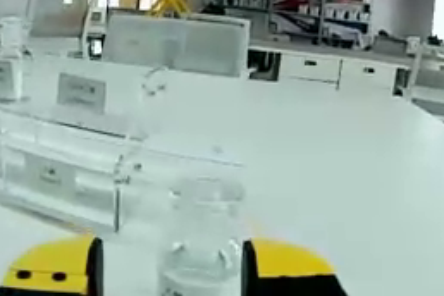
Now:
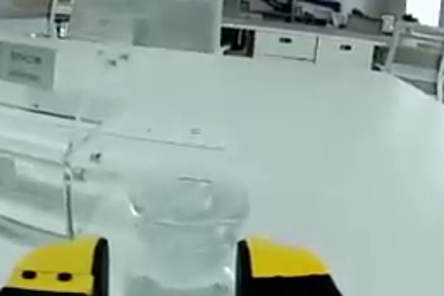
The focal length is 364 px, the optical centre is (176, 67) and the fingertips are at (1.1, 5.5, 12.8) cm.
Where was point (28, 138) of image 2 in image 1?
[82, 152]
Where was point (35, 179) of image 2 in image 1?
[90, 184]
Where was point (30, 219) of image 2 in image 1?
[84, 215]
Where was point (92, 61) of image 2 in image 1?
[136, 91]
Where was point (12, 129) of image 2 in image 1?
[69, 145]
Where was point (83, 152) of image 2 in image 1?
[128, 163]
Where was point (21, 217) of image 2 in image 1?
[77, 214]
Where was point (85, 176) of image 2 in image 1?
[130, 181]
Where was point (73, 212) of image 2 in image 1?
[120, 209]
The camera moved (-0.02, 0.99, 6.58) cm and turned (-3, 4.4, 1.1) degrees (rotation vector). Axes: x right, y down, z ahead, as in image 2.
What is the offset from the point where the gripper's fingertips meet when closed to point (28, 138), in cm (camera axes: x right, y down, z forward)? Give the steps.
In image 1: (82, 152)
Lens distortion: too large to triangulate
Depth ≈ 22.1 cm
Right of the camera ≈ -9.7 cm
Down from the camera ≈ 4.7 cm
From the fingertips = (right, down, depth) − fingertips = (-9.7, 4.7, 22.1) − (1.1, 5.5, 12.8) = (-10.8, -0.8, 9.3) cm
Between the fingers? no
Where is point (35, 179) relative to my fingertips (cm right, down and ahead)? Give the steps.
In image 1: (90, 184)
Lens distortion: too large to triangulate
Depth ≈ 20.6 cm
Right of the camera ≈ -8.8 cm
Down from the camera ≈ 7.0 cm
From the fingertips = (right, down, depth) − fingertips = (-8.8, 7.0, 20.6) − (1.1, 5.5, 12.8) = (-9.9, 1.5, 7.8) cm
Between the fingers? no
